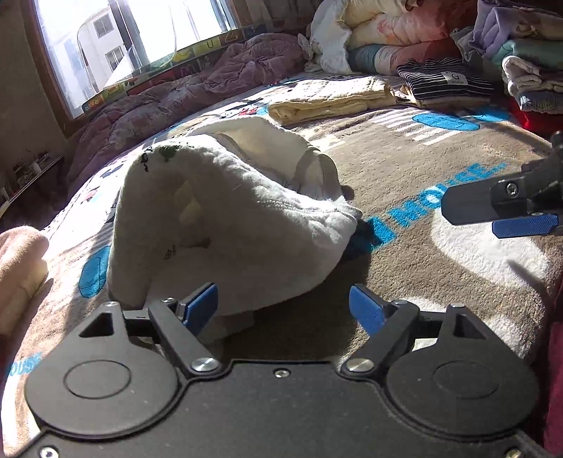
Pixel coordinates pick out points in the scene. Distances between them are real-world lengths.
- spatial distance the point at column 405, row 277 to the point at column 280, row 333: 9.9 cm
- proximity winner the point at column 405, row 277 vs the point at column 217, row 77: the point at column 405, row 277
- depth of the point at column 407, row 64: 48.5 cm
